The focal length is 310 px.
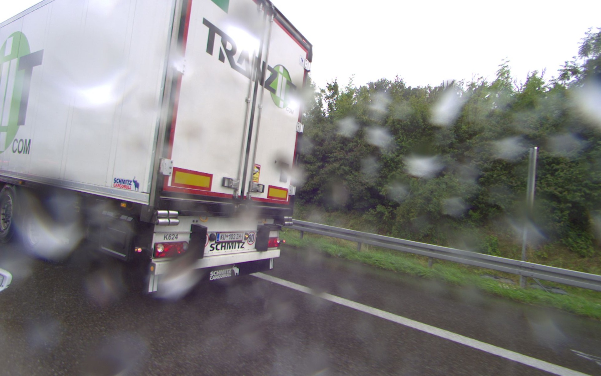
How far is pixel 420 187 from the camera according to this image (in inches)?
443

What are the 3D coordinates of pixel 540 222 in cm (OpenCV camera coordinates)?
(792, 82, 1025)

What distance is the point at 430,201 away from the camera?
1101 cm

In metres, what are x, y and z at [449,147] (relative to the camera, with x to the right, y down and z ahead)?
(6.15, -1.95, 12.86)

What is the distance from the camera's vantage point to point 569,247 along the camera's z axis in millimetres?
9831

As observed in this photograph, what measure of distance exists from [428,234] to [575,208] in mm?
4864

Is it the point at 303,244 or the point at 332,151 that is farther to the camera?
the point at 332,151

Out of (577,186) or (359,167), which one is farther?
(359,167)

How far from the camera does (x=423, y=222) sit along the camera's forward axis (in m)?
11.6

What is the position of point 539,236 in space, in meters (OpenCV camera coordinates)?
(8.14, 1.31, 10.59)

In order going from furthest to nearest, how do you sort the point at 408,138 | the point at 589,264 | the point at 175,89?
the point at 408,138
the point at 589,264
the point at 175,89

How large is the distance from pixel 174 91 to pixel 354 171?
12.9 meters

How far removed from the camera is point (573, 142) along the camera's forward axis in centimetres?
1003

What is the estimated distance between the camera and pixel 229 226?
13.3 feet

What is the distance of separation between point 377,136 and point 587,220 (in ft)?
24.1

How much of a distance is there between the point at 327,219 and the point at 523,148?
24.3 ft

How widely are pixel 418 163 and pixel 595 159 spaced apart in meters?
5.07

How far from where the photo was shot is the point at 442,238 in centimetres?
1145

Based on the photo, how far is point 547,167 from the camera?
10200 millimetres

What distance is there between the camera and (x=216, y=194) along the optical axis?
3.78m

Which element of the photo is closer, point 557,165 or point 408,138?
point 557,165

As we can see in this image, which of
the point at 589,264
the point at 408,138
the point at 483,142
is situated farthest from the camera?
the point at 408,138

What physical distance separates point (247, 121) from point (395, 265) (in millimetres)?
5819
